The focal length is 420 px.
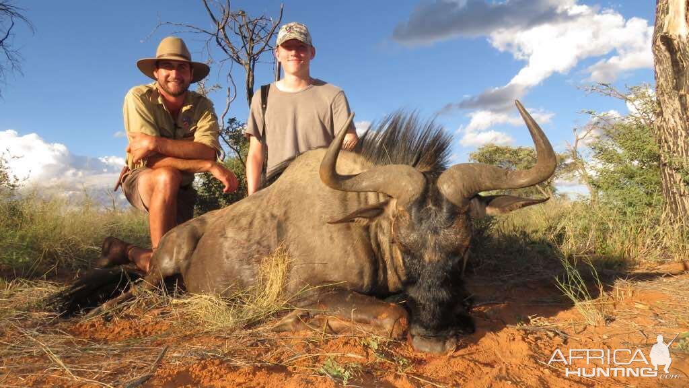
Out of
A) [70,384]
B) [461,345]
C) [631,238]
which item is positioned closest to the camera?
[70,384]

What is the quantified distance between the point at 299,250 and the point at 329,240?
0.92 ft

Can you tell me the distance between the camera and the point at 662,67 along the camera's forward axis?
191 inches

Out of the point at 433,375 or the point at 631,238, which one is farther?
the point at 631,238

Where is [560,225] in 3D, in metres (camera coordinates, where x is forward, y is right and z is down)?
(5.69, 2.95, 0.44)

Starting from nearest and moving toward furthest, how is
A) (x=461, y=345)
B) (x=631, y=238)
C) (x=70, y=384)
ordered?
1. (x=70, y=384)
2. (x=461, y=345)
3. (x=631, y=238)

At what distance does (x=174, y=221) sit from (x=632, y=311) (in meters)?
4.26

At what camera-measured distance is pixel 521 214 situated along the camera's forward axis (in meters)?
7.45

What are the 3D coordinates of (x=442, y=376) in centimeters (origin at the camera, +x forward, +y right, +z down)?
(222, 52, 97)

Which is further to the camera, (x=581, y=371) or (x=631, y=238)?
(x=631, y=238)

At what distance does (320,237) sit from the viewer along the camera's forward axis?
10.9 ft

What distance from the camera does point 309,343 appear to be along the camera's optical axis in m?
2.62

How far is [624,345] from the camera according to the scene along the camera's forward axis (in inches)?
104

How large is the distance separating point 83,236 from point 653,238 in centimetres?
755

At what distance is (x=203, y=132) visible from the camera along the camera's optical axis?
195 inches

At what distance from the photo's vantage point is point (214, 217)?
403 centimetres

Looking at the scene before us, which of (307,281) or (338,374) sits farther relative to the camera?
(307,281)

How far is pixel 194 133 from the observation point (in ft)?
16.7

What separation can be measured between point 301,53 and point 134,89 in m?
1.91

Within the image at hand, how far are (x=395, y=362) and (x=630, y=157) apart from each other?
206 inches

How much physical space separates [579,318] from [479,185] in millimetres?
1315

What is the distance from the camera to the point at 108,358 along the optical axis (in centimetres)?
247

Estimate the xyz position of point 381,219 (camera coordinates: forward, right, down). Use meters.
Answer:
(3.20, 0.28, 0.19)
